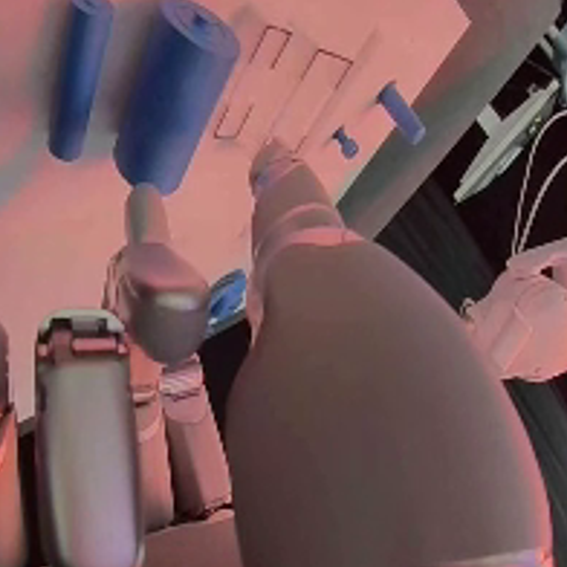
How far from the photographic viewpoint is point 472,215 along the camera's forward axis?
2.52 m

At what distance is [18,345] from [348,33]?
0.26 metres

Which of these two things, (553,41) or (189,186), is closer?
(189,186)

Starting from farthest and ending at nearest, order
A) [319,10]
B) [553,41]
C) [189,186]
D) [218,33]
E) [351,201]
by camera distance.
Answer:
1. [553,41]
2. [351,201]
3. [189,186]
4. [319,10]
5. [218,33]

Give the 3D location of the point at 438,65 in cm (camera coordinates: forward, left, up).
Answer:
(34.3, -15.3, 16.8)

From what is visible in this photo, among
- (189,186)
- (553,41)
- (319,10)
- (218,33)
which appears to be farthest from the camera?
(553,41)

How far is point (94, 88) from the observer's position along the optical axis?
114mm

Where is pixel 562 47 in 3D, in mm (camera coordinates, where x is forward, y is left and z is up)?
(1047, -954, 626)

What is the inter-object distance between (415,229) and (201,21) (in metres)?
2.06

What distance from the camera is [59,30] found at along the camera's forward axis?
10.3 cm

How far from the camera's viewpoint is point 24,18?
0.09 meters

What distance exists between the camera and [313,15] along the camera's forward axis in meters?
0.18

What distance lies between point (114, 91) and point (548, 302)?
380 millimetres

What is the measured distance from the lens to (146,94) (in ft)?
0.41

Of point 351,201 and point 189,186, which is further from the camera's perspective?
point 351,201

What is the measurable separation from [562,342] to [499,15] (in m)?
0.28

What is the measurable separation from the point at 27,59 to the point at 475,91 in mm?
595

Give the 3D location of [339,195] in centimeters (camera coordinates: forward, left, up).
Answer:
(43.6, -6.4, 8.0)

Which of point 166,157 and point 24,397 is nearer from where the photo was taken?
point 166,157

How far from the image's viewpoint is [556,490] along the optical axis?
189.0 cm

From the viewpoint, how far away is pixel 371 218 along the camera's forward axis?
2.209ft

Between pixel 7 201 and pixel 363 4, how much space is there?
0.661ft

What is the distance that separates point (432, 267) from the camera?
1952 mm
